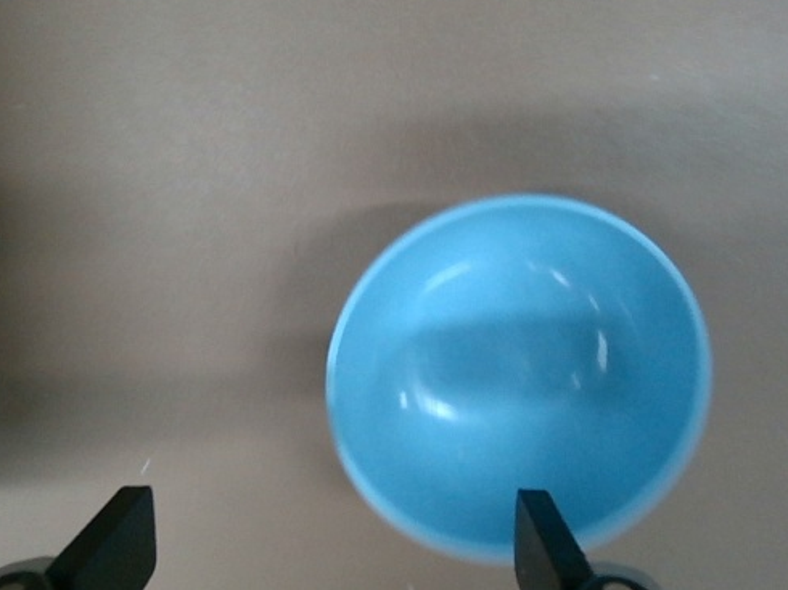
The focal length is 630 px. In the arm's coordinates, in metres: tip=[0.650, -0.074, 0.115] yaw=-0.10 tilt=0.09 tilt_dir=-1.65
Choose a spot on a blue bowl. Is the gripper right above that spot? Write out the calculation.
Blue bowl: pixel (520, 348)
Going straight down, the gripper lands at: (344, 433)
Offset right in the image ≈ 0.069 m
Offset up in the image ≈ 0.024 m
Image right, in the arm's axes = (cos(yaw), sin(yaw)) = (cos(-0.10), sin(-0.10)) = (0.995, -0.100)
Image up, in the arm's axes = (-sin(yaw), cos(yaw)) = (0.100, 0.995)
Move = offset right * image right + offset up * image up = 0.069 * (0.995, -0.100) + 0.024 * (0.100, 0.995) = (0.071, 0.017) m
Goal = tip + move = (0.650, -0.074) + (0.071, 0.017) = (0.721, -0.057) m
Length of the move = sqrt(0.071^2 + 0.017^2) = 0.073 m
Lined up (within 0.02 m)? 0.073 >= 0.02, so no
